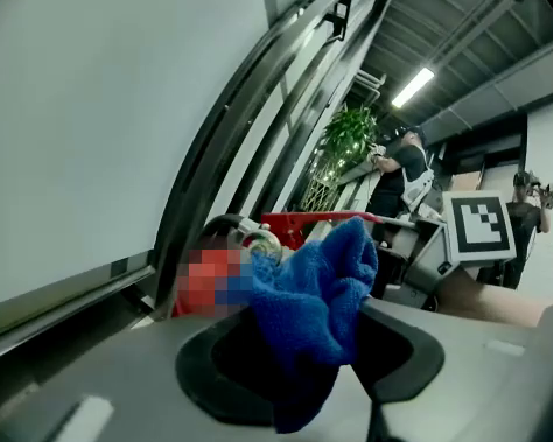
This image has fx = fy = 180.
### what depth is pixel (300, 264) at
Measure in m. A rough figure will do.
The camera is 0.10 m from pixel (300, 264).

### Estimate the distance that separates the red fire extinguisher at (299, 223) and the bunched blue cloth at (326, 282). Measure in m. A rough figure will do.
Around 0.07 m.

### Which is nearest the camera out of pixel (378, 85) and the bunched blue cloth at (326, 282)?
It's the bunched blue cloth at (326, 282).

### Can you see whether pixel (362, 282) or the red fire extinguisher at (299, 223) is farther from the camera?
The red fire extinguisher at (299, 223) is further away.

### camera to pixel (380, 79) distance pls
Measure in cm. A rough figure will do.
220 cm or so.

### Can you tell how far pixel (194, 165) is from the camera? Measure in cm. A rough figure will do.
It's roughly 36 cm from the lens.

